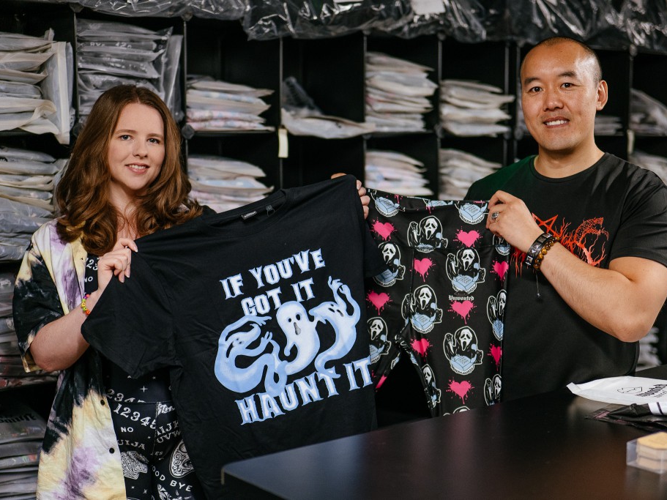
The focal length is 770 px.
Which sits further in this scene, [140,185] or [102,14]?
[102,14]

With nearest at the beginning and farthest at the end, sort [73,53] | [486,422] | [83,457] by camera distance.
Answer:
[486,422] → [83,457] → [73,53]

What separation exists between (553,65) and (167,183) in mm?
1214

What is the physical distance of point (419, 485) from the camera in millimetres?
1236

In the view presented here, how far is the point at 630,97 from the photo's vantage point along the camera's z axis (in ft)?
13.7

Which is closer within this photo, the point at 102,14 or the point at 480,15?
the point at 102,14

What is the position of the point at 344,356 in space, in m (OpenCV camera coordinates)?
(0.03, 0.30, 2.15)

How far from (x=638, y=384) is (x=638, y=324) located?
0.88 ft

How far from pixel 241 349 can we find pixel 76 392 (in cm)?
46

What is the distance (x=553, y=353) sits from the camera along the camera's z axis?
2.17 m

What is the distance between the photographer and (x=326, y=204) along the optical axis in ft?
7.21

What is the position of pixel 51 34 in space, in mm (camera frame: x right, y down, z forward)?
(-974, -746, 2649)

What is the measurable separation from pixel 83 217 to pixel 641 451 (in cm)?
153

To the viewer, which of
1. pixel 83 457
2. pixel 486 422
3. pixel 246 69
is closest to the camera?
pixel 486 422

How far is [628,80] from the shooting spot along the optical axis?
4126 mm

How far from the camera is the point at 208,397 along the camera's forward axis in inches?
78.1

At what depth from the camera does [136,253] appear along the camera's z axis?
1.95m

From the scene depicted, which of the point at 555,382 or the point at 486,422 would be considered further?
the point at 555,382

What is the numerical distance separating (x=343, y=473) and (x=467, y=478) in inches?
8.1

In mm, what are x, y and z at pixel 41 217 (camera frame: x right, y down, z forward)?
(-998, -110, 2618)

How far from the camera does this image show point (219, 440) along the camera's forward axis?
199 centimetres

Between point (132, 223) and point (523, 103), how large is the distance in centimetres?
124

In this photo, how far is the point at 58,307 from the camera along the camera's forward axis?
6.81 feet
